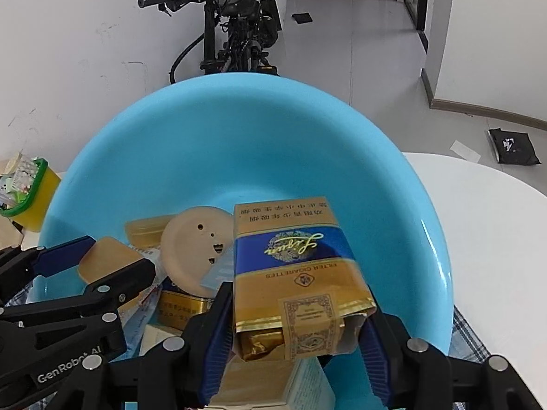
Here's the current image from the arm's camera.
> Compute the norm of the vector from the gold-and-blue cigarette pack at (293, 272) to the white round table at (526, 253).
About 30.5 cm
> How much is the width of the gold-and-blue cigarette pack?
About 4.9 cm
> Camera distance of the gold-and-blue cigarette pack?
About 10.8 cm
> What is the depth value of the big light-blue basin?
About 21.1 cm
